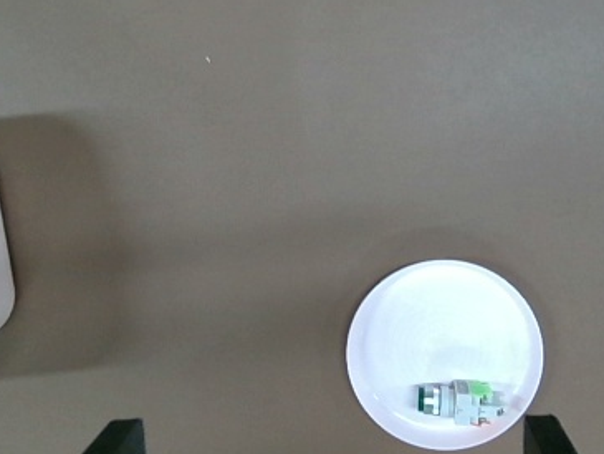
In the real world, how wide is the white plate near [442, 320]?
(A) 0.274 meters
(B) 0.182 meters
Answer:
B
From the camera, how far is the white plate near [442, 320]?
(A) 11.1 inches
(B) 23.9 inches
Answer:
B
